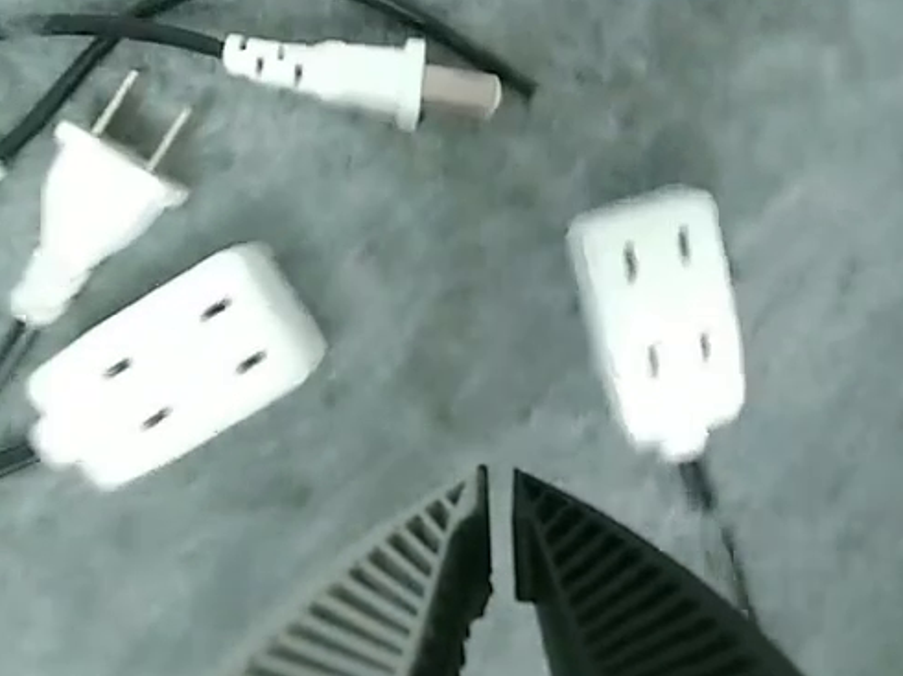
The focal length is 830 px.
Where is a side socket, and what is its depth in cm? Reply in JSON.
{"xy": [175, 363], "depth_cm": 16.4}
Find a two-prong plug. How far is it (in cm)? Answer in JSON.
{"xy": [94, 196], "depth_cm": 15.2}
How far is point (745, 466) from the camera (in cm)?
21.3
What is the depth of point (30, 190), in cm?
16.0
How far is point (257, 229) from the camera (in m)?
0.173
